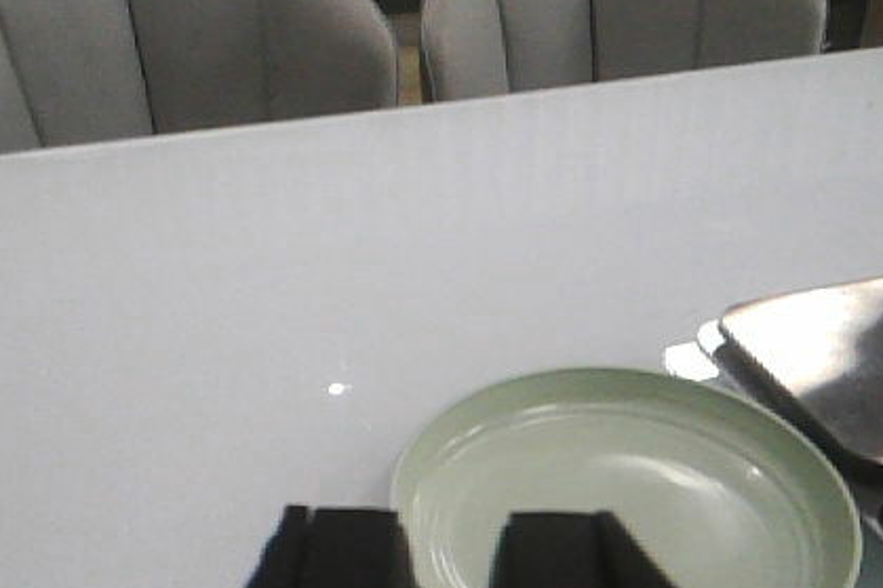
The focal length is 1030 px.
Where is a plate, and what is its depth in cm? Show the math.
Pixel: (730, 500)
Edges: (392, 488), (858, 530)
Size in pixels = √((858 - 392)² + (530 - 488)²) = 468 px
Actual size ≈ 19.7 cm
Depth = focal length × actual size / size in pixels = 1030 × 19.7 / 468 = 43.4 cm
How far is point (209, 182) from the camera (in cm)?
80.8
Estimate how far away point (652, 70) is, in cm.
130.5
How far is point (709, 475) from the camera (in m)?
0.490
